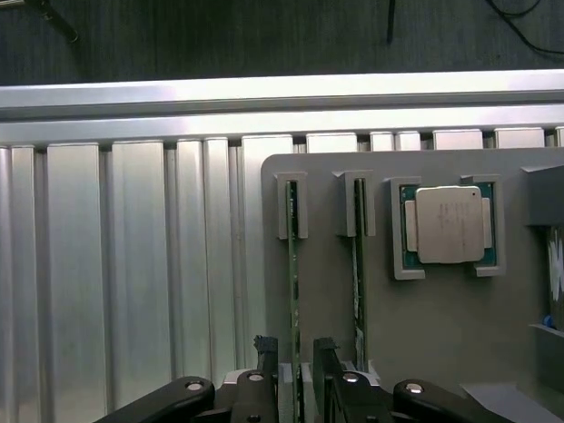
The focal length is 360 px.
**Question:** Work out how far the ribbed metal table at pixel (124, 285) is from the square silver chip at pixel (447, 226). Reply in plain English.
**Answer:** It comes to 7.6 inches.

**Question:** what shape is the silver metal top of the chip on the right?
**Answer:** roughly square with rounded corners

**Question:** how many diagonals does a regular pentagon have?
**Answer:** five diagonals

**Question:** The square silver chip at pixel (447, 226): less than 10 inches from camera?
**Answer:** yes

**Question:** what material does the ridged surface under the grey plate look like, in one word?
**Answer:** metal

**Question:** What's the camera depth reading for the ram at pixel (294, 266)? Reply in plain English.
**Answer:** The ram at pixel (294, 266) sits about 7.7 inches away.

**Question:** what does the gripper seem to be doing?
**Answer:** gripping a thin green circuit board

